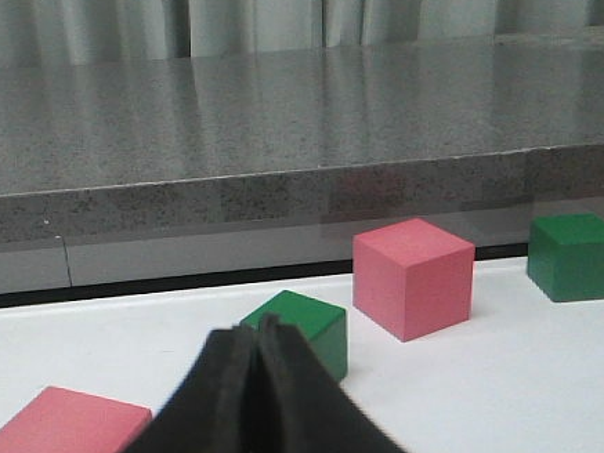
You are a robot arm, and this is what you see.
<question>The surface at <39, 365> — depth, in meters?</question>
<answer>~0.466 m</answer>
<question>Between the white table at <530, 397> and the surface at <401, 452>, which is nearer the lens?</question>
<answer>the surface at <401, 452></answer>
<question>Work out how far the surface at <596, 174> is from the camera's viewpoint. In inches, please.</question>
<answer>~22.6 in</answer>
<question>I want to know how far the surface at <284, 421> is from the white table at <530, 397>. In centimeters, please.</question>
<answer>~37.3 cm</answer>
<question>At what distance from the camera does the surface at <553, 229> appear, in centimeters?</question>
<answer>~52.7 cm</answer>
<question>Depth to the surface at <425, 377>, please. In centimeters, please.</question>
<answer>~44.5 cm</answer>
